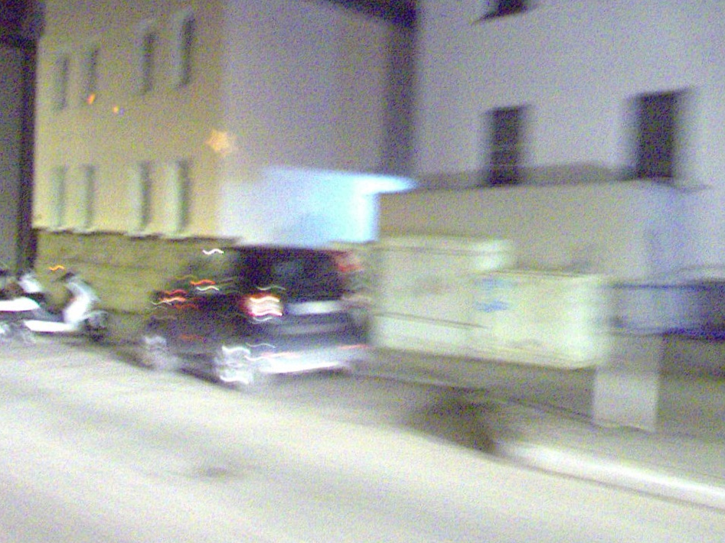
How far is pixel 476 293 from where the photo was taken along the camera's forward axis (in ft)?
32.6

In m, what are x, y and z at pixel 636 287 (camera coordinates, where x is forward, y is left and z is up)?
(9.57, -3.53, -0.21)

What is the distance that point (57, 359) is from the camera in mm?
10997

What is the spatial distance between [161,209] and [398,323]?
783 centimetres

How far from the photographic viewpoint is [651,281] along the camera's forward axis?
884cm

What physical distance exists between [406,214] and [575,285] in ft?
14.0

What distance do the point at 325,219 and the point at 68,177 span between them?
7.58 metres

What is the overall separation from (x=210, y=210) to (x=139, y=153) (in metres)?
3.21

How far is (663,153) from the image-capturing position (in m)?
11.4

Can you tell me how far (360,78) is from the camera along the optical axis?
17.6 metres

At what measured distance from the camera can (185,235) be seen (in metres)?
16.7

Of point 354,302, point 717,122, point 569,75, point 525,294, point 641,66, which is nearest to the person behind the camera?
point 354,302

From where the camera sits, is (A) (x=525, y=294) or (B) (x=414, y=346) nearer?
(A) (x=525, y=294)

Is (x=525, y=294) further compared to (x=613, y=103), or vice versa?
(x=613, y=103)

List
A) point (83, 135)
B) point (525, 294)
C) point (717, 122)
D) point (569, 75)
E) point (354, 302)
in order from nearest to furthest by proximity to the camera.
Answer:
1. point (354, 302)
2. point (525, 294)
3. point (717, 122)
4. point (569, 75)
5. point (83, 135)

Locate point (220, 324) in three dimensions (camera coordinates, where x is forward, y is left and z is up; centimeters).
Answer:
(832, 148, -54)

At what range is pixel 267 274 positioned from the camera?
26.7ft

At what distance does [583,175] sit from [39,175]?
15.7 m

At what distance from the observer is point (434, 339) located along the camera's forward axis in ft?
34.6

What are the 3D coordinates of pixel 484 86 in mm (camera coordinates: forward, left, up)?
(13613, -2224, 3268)

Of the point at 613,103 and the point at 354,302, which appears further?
the point at 613,103

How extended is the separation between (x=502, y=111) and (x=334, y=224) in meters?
5.17

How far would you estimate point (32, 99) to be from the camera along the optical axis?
24798mm
